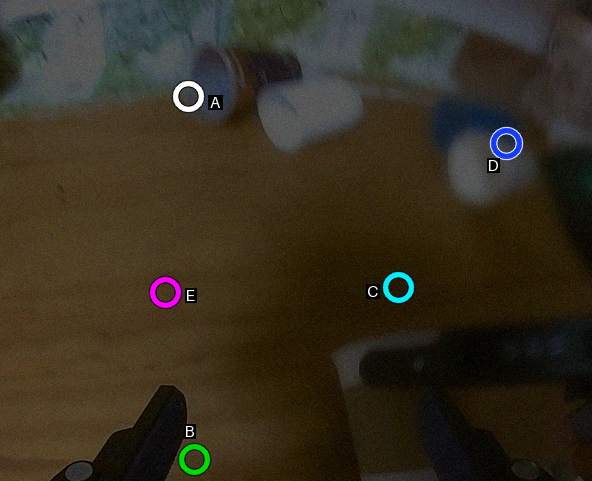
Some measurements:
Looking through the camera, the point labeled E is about 10 in away.
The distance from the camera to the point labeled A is 15 in.
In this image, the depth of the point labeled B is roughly 7 in.
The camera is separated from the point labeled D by 13 in.
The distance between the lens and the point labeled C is 11 in.
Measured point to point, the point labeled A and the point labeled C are 11 in apart.
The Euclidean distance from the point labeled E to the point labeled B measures 4 in.
